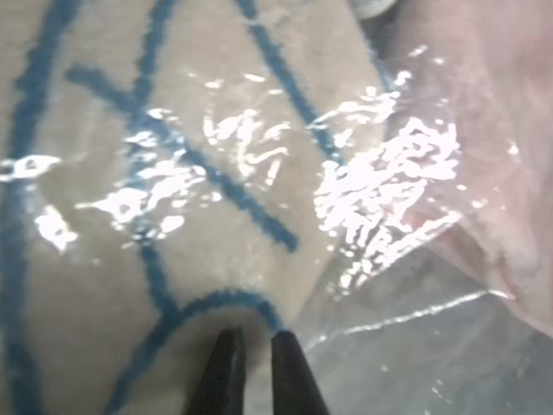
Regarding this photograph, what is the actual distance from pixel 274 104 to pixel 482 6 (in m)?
0.087

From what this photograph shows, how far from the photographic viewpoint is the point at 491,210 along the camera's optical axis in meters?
0.136

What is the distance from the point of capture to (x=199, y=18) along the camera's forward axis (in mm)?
74

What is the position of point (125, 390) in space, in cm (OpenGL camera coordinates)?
(-3.1, -3.4, -8.7)

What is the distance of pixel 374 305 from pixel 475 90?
75 millimetres

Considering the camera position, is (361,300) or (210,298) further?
(361,300)

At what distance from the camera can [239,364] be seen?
0.094 metres

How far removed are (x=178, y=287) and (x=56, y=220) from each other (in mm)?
29

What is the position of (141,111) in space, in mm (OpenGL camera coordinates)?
(-26, 17, -73)

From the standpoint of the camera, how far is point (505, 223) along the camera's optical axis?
0.458 ft

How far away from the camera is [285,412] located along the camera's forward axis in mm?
76

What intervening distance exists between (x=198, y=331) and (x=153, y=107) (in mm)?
48

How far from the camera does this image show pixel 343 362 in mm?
142

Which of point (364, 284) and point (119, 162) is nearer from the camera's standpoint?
point (119, 162)

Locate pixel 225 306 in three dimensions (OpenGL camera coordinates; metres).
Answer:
(-0.012, -0.021, -0.097)

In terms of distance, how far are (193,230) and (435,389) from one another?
0.121 metres

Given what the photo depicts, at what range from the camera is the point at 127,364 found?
0.086 m

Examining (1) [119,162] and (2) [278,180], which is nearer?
(1) [119,162]

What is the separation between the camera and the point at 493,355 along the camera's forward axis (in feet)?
0.581

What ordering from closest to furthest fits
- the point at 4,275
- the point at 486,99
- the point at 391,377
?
1. the point at 4,275
2. the point at 486,99
3. the point at 391,377

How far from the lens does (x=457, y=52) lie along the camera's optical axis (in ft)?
0.393

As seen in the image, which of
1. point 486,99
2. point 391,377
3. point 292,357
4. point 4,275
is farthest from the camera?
point 391,377
